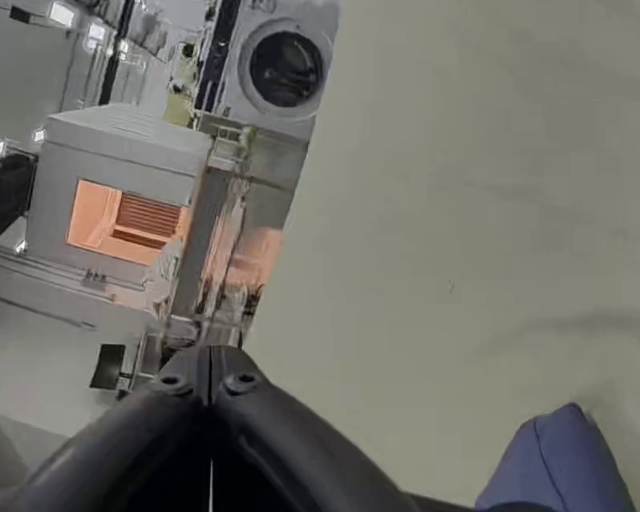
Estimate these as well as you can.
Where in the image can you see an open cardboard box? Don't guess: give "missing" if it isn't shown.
missing

Locate the washing machine and estimate the distance from the camera (meters). Don't guess: give "missing" if it isn't shown.
(279, 68), 2.08 metres

